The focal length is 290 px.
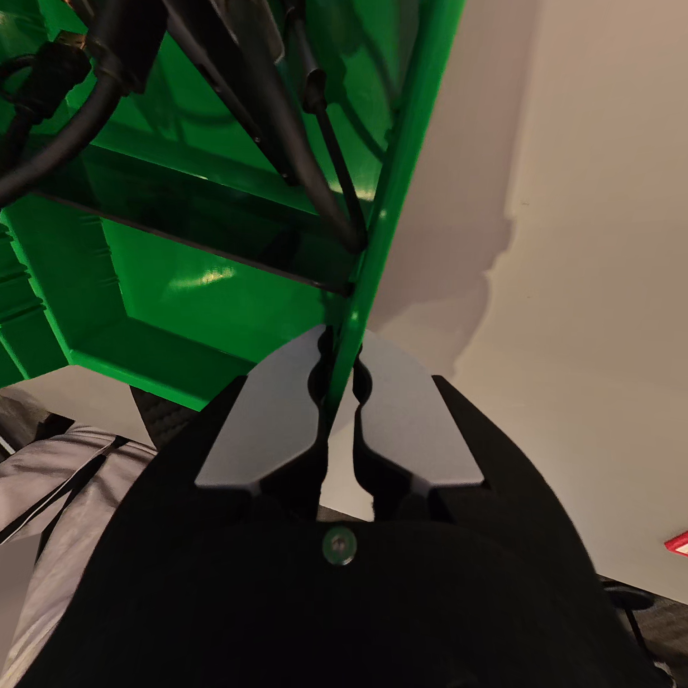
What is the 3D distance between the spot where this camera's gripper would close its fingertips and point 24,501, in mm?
529

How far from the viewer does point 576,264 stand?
0.142m

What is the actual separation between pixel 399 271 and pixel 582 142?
9.2 cm

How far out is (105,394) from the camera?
1.113 ft

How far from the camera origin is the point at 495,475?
66 millimetres

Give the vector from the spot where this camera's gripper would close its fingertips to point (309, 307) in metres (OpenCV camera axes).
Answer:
(-0.021, -0.017, 0.042)

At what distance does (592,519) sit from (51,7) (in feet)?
1.542

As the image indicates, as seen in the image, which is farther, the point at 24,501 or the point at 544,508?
the point at 24,501

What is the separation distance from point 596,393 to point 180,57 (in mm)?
282

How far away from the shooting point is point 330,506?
0.348m

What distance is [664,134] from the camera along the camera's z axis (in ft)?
0.364

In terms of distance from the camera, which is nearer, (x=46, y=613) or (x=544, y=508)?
(x=544, y=508)

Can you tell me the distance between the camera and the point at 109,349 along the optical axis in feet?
0.691

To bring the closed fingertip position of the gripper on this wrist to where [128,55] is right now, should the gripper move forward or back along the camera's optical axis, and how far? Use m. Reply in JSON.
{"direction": "back", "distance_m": 0.081}

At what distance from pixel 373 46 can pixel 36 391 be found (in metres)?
0.528

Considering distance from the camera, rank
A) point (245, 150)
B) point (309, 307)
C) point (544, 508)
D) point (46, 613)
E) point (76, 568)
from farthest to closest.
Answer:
point (76, 568), point (46, 613), point (309, 307), point (245, 150), point (544, 508)

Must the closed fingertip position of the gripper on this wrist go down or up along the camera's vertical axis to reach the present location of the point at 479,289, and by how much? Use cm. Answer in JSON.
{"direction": "up", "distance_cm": 2.4}

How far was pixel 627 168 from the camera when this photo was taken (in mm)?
119

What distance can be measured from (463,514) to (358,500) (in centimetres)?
30.0

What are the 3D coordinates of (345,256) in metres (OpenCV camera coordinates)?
(0.001, -0.037, 0.122)

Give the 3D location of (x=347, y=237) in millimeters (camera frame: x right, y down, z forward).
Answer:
(1, -32, 87)

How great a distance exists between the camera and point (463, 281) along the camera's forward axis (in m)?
0.161

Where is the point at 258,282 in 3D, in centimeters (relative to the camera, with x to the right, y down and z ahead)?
(-5.6, -4.0, 18.8)

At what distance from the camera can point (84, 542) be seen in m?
0.357

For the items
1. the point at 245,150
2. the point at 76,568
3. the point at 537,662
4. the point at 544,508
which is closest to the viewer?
the point at 537,662

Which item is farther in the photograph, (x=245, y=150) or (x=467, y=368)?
(x=467, y=368)

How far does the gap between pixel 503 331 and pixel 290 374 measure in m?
0.136
